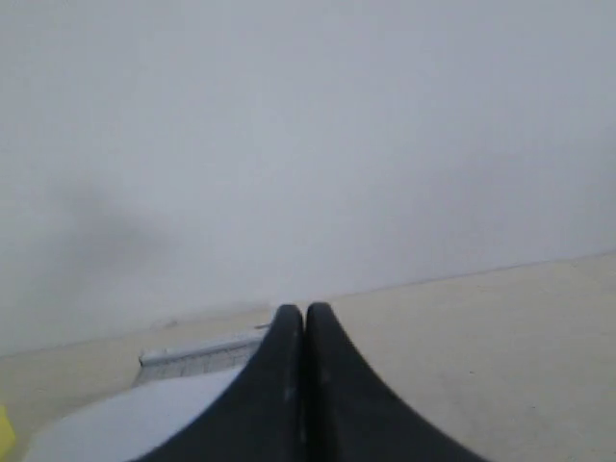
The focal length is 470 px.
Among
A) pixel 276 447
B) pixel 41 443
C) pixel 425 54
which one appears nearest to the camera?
pixel 276 447

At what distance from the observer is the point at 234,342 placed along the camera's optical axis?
21.87 inches

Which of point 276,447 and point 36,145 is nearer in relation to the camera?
point 276,447

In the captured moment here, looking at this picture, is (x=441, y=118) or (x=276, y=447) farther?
(x=441, y=118)

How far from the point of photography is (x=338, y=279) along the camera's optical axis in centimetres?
70.0

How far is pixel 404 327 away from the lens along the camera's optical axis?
59.7 cm

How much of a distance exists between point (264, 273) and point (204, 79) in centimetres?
28.3

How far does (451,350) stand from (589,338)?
14.2 centimetres

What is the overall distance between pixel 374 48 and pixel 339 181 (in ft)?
0.586

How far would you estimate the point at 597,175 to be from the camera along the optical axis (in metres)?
0.659

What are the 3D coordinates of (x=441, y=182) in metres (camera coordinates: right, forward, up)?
(0.187, 0.660, 0.040)

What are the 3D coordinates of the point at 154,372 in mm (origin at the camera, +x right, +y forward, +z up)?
(-172, 542, -183)

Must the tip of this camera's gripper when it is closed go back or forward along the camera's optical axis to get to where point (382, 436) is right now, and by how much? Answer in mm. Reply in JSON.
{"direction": "back", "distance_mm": 55}

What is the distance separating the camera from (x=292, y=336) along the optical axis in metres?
0.098

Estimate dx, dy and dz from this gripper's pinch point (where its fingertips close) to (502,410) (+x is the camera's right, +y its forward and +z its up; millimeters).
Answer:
(178, 312, -148)

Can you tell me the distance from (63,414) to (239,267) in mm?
277

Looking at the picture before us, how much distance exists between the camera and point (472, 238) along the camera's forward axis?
0.683m

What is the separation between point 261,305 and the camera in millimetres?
710

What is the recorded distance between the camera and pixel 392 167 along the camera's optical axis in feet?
2.144

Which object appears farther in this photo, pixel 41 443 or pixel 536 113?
pixel 536 113

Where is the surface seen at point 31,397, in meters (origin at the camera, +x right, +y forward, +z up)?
(-0.352, 0.613, -0.240)

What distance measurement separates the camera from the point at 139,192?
0.659 m

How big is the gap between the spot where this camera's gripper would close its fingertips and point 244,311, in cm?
61.3

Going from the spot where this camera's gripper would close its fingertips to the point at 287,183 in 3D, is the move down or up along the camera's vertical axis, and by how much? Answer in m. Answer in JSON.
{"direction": "up", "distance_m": 0.070}

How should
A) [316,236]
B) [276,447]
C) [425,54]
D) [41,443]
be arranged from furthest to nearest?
[316,236]
[425,54]
[41,443]
[276,447]

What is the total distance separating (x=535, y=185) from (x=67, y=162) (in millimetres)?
641

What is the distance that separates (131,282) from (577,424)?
57.1 cm
